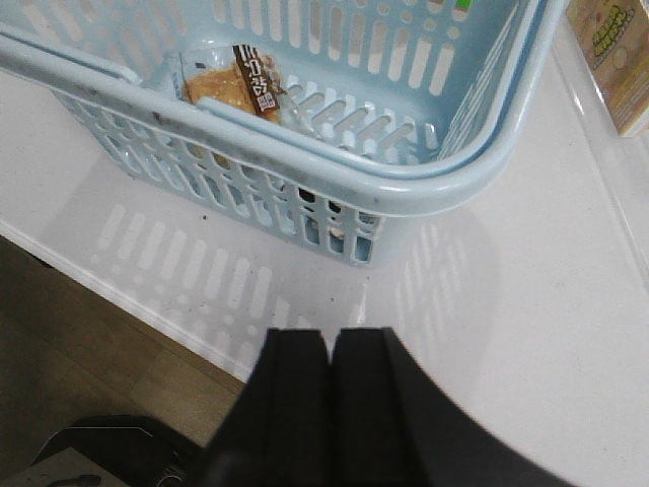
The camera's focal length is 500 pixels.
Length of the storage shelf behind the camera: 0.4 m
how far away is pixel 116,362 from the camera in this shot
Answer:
roughly 118.9 cm
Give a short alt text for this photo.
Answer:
Wrapped snack in a light blue basket
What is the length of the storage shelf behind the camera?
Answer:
The storage shelf behind the camera is 0.4 m long.
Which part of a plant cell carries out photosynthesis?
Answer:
The chloroplast
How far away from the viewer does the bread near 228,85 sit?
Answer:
roughly 39.4 cm
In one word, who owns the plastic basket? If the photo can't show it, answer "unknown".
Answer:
Unknown
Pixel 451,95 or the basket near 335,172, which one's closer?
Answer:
the basket near 335,172
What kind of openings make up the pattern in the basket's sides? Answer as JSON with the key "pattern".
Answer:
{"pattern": "rounded slots"}
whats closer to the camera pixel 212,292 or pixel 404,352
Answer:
pixel 404,352
